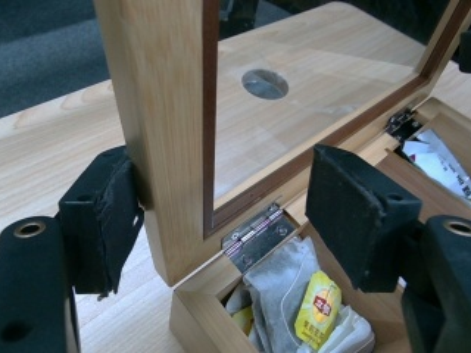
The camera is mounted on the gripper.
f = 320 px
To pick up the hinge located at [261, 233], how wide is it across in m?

about 0.017 m

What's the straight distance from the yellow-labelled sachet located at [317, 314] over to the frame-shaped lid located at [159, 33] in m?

about 0.141 m

